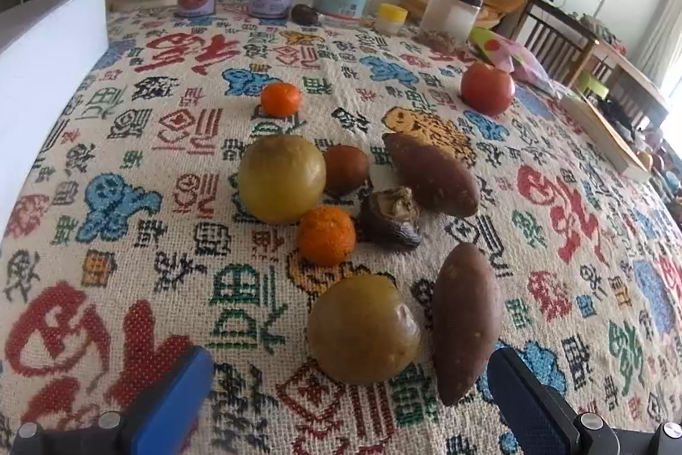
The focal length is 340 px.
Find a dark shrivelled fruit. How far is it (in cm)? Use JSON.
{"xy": [392, 218], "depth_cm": 18.5}
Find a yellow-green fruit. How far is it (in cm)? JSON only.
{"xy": [363, 327], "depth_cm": 12.8}
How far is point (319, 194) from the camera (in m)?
0.181
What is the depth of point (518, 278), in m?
0.219
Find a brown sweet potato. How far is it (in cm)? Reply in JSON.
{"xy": [466, 321], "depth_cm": 15.2}
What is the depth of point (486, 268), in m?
0.170
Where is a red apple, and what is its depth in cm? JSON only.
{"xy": [485, 87], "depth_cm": 33.0}
